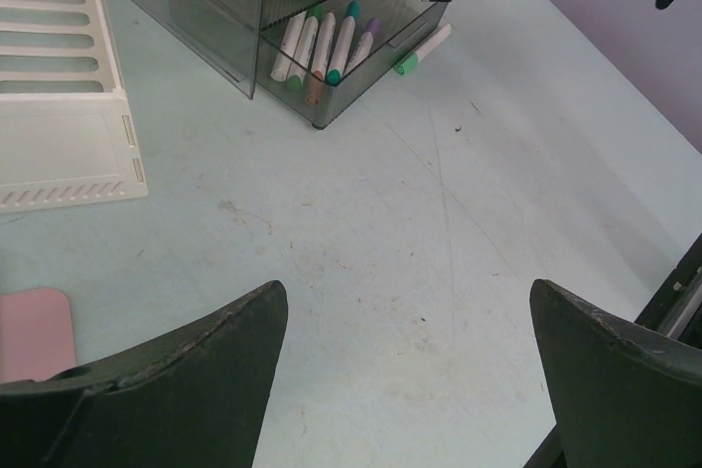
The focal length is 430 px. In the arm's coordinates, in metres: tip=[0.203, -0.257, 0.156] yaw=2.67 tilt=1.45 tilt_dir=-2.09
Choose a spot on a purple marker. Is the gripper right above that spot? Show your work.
Purple marker: pixel (371, 27)
Going straight down, the gripper lands at: (319, 386)
Offset right in the picture ~ 0.008 m
Offset up in the picture ~ 0.348 m
Picture right, in the arm's axes = (cos(yaw), sin(yaw)) = (cos(2.67), sin(2.67)) = (-0.891, 0.454)
Picture up, in the arm's axes = (-sin(yaw), cos(yaw)) = (-0.454, -0.891)
Move = offset right * picture right + offset up * picture up = 0.008 * (-0.891, 0.454) + 0.348 * (-0.454, -0.891) = (-0.165, -0.306) m
New position = tip + move = (0.203, -0.257) + (-0.165, -0.306) = (0.038, -0.563) m
Length of the move = sqrt((-0.165)**2 + (-0.306)**2) = 0.348 m
Lined up (within 0.02 m)? 0.348 >= 0.02, so no
